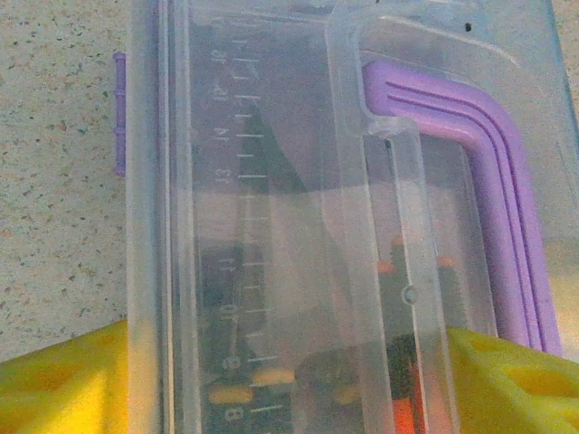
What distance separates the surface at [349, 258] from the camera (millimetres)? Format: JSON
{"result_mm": 97}
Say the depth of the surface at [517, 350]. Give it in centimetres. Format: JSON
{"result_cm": 7.5}
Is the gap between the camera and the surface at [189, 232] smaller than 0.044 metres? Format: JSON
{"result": false}
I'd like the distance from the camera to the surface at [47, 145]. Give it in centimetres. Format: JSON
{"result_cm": 18.0}
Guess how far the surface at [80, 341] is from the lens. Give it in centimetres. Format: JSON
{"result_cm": 7.9}
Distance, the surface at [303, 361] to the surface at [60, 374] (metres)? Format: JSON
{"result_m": 0.053}
